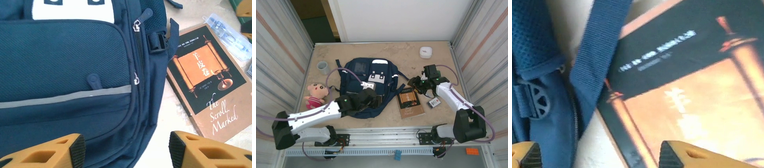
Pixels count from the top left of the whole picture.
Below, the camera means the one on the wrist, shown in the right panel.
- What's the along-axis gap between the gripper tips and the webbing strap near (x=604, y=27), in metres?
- about 0.096 metres
